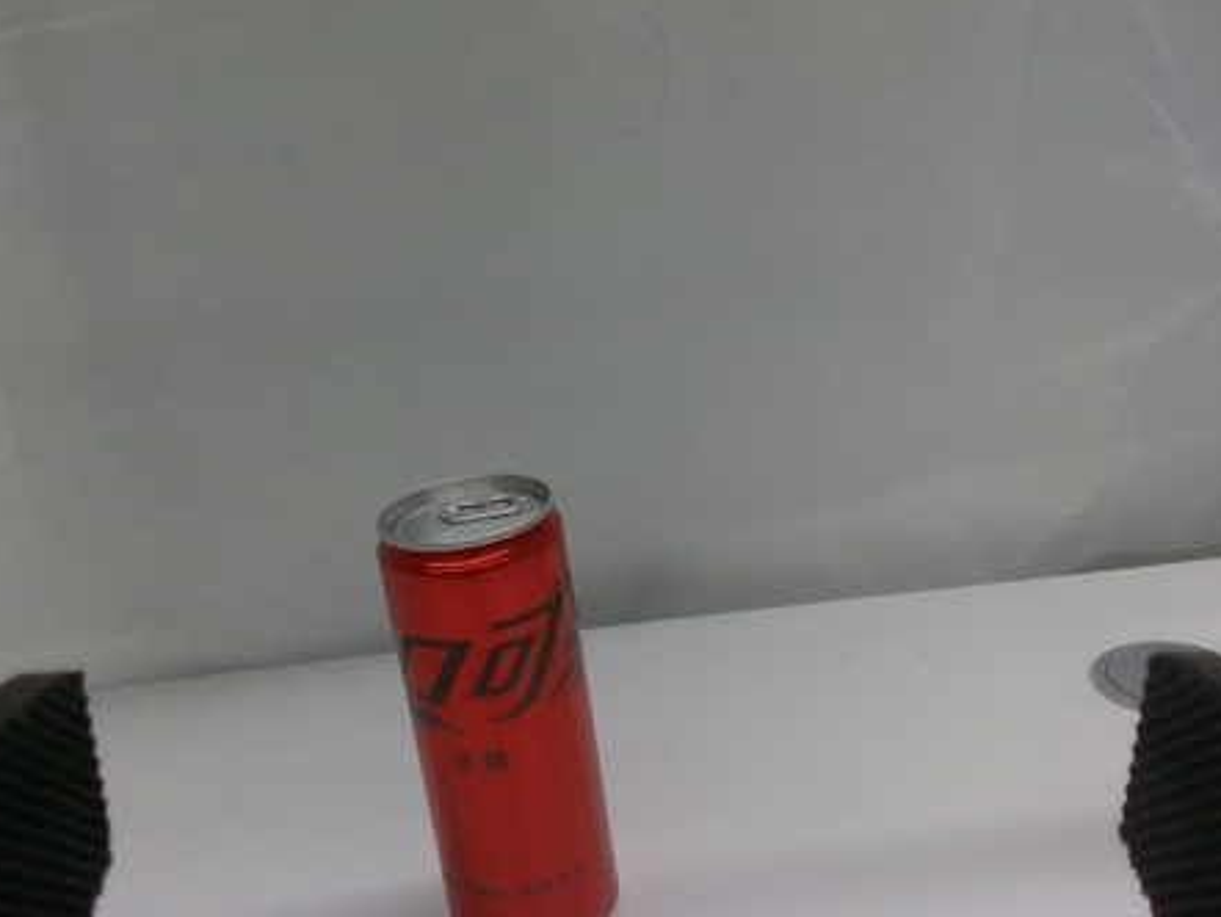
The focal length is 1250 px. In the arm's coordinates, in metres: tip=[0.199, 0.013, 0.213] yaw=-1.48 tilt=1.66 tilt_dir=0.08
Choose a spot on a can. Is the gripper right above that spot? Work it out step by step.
Can: at (498, 711)
Where the gripper would land: below the image
Error right in the image: about -0.041 m
Error up in the image: about 0.220 m
Image right, in the arm's axes = (cos(yaw), sin(yaw)) = (cos(-1.48), sin(-1.48)) = (0.091, -0.996)
Image up, in the arm's axes = (-sin(yaw), cos(yaw)) = (0.996, 0.091)
Move = error right * image right + error up * image up = -0.041 * (0.091, -0.996) + 0.220 * (0.996, 0.091) = (0.215, 0.061) m
Target = tip + move = (0.199, 0.013) + (0.215, 0.061) = (0.414, 0.074) m
Distance to move = sqrt(0.215^2 + 0.061^2) = 0.223 m
Lined up (within 0.02 m)? 0.223 >= 0.02, so no
